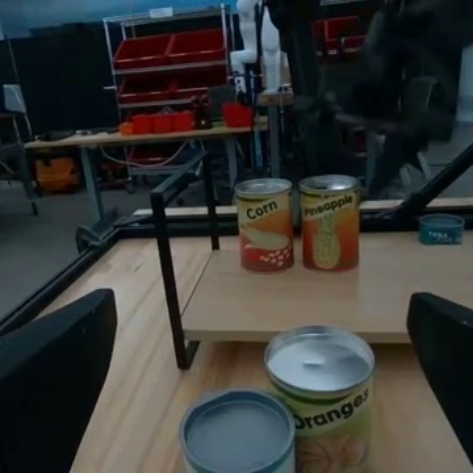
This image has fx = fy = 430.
Side to side, the width of the orange label near <264, 217> is about 2.5 inches.
